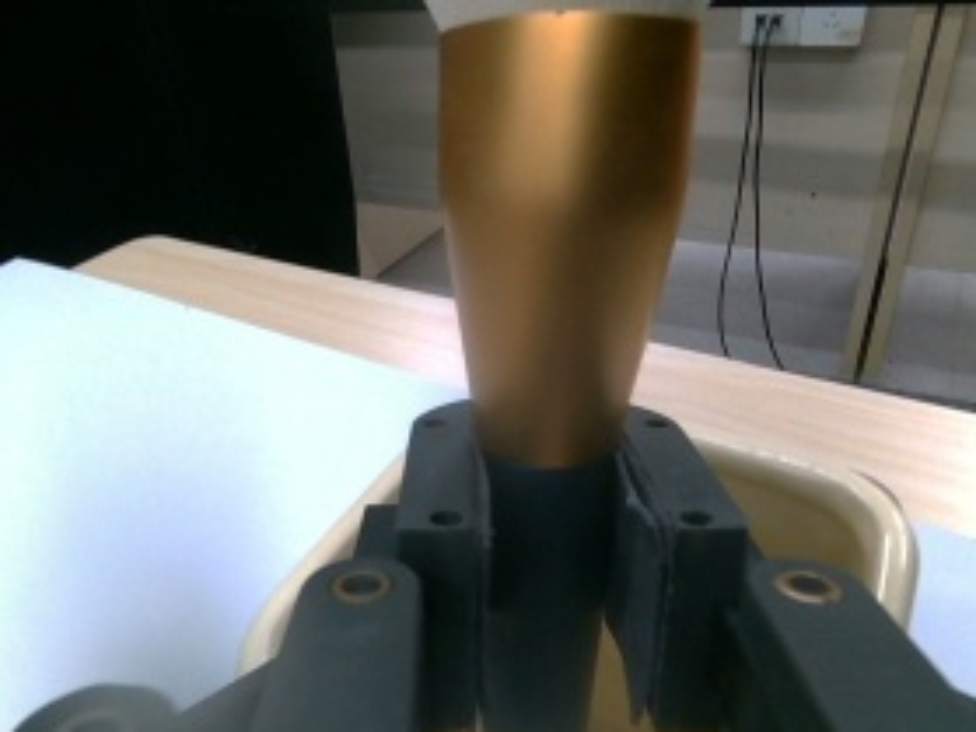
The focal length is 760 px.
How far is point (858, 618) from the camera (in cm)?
6.5
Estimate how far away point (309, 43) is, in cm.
119.4
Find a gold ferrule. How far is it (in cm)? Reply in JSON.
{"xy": [568, 82], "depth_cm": 6.8}
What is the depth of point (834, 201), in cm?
124.1
